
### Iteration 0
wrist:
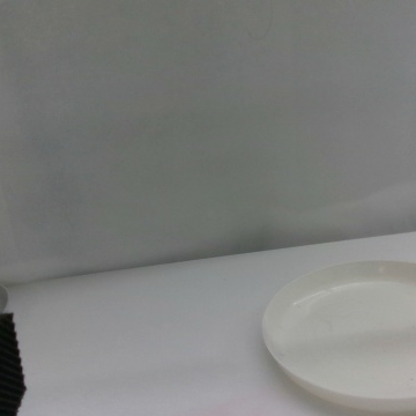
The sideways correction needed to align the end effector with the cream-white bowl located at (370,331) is 4.6 in right.

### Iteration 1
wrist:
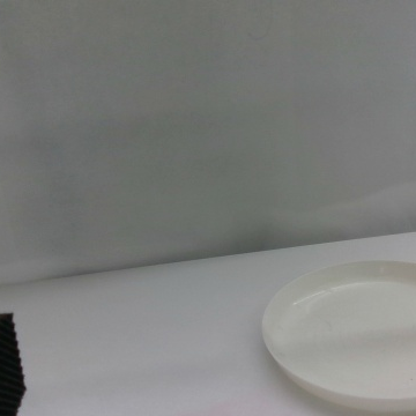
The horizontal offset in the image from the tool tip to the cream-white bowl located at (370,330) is 4.6 in right.
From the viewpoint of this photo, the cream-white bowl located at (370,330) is 17.1 in away.

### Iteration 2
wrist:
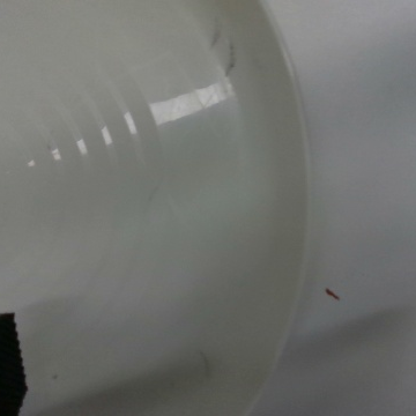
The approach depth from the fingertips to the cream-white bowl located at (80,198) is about 1.2 in.
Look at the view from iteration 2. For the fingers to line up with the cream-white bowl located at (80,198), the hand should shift 1.7 in left.
